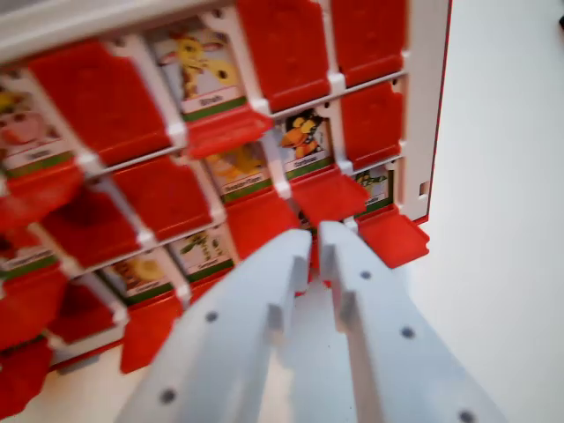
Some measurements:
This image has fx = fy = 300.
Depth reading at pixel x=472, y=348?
7.0 in.
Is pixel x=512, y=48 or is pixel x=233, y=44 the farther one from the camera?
Pixel x=512, y=48.
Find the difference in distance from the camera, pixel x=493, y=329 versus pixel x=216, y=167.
2.0 in.
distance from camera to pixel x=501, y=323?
7.1 in.
